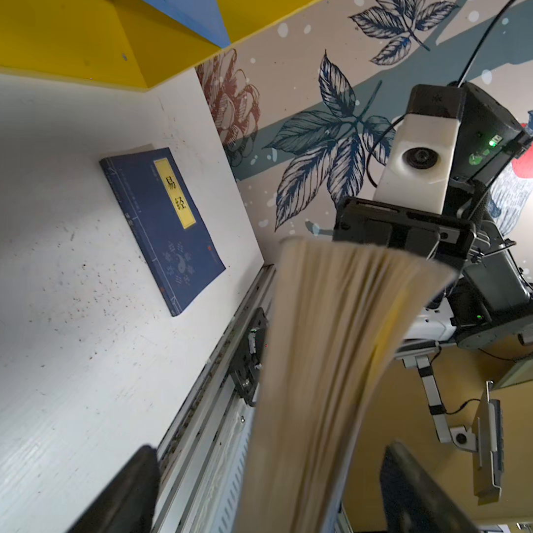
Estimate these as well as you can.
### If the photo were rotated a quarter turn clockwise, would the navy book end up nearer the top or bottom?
top

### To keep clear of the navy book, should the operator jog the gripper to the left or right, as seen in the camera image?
right

